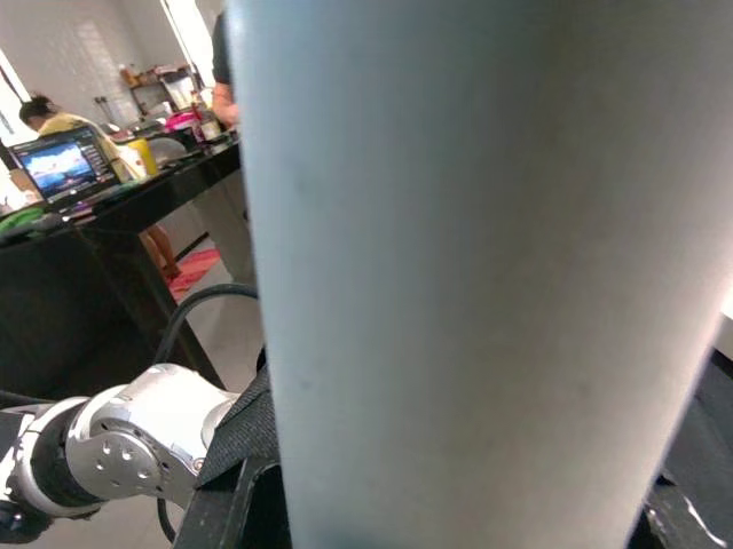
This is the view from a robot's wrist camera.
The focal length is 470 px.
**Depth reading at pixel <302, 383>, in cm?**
5.4 cm

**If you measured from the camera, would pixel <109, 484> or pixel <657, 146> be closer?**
pixel <657, 146>

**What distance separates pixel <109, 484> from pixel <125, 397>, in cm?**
5.4 cm

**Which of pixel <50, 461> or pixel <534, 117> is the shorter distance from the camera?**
pixel <534, 117>

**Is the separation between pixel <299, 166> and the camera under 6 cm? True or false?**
true

